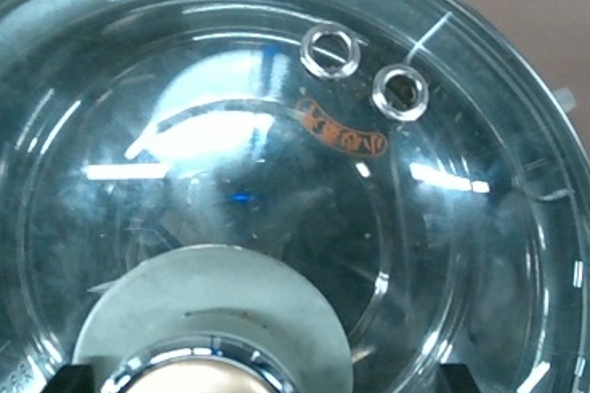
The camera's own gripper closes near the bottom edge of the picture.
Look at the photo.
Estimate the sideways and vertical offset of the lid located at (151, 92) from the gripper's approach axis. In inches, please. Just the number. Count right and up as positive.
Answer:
(-1.5, 3.0)
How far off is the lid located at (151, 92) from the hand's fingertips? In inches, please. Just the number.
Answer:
3.7
